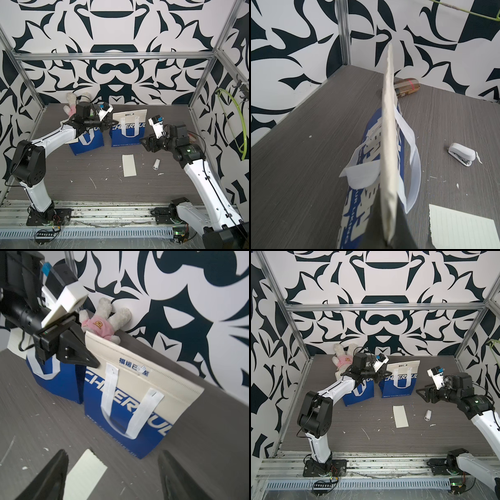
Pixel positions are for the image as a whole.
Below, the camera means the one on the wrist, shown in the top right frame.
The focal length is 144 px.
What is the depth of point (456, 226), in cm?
27.8
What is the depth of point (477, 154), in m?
0.401
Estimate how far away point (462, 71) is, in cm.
60.6
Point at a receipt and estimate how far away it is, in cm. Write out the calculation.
Position in the image: (461, 230)
Endpoints: (429, 226), (495, 226)
Size in the image = 495 − 429 = 66 px
Real size ≈ 13.4 cm
Depth = focal length × real size / size in the image = 144 × 13.4 / 66 = 29.2 cm
